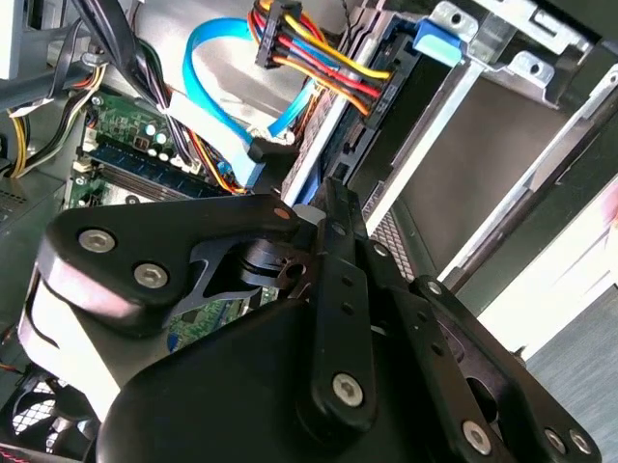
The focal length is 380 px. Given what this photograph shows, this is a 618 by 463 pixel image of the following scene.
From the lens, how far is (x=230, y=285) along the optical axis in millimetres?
106

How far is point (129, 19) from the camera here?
10.42 inches

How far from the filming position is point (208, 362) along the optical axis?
0.212 feet

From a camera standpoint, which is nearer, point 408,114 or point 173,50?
point 408,114

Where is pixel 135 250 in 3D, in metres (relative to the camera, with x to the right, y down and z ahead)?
(-0.034, 0.004, 0.075)

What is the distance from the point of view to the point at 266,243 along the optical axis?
0.108 meters

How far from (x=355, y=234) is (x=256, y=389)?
0.074 meters

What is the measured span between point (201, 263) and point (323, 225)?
0.043 metres

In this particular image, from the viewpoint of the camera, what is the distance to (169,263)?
0.249ft

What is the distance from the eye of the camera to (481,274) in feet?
0.554

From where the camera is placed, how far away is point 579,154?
0.140m

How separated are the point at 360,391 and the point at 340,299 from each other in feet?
0.078

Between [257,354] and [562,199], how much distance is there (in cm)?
13.9

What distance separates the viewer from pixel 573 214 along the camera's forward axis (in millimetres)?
152

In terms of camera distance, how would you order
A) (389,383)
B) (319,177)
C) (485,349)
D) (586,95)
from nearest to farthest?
(389,383)
(485,349)
(586,95)
(319,177)

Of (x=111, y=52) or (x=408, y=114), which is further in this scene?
(x=111, y=52)

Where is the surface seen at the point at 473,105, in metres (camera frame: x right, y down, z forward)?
(0.110, -0.082, 0.253)

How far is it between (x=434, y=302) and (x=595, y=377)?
2209 millimetres

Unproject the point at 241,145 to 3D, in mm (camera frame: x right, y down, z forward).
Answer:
(-19, -24, 107)

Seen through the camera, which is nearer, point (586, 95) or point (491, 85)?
point (586, 95)

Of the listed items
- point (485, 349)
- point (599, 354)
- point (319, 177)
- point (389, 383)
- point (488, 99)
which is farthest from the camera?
point (599, 354)

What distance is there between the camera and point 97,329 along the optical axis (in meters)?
0.067

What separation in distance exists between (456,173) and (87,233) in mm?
220
